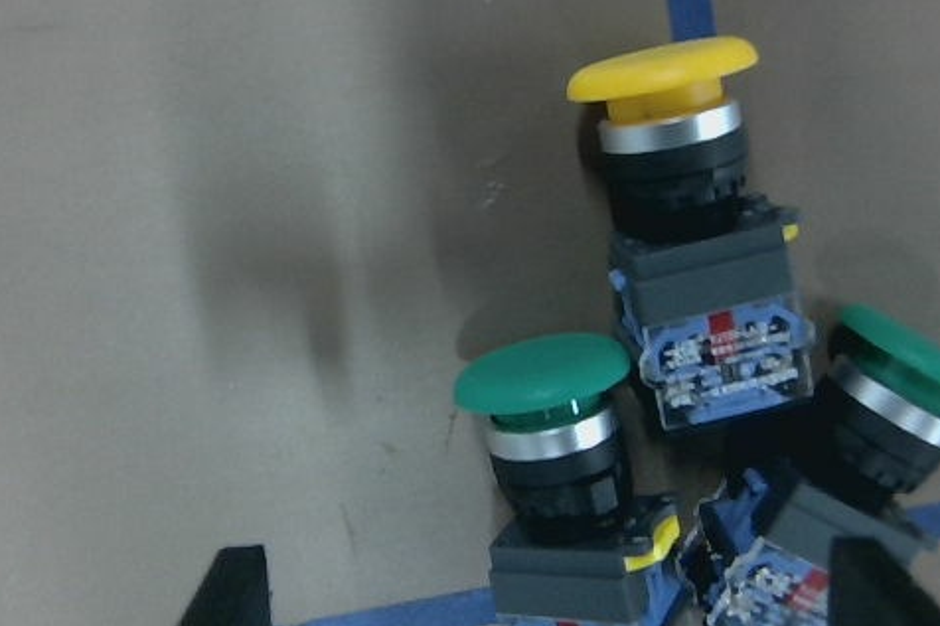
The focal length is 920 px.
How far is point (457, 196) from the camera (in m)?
0.211
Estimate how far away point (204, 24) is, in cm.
20.3
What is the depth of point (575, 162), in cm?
21.2
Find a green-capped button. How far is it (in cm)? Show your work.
Pixel: (909, 364)
Endpoints: (904, 395), (934, 344)
Size in pixels = √((934 - 904)² + (395 - 344)²) = 59 px
True size ≈ 1.3 cm
Depth = focal length × true size / size in pixels = 920 × 1.3 / 59 = 20.3 cm
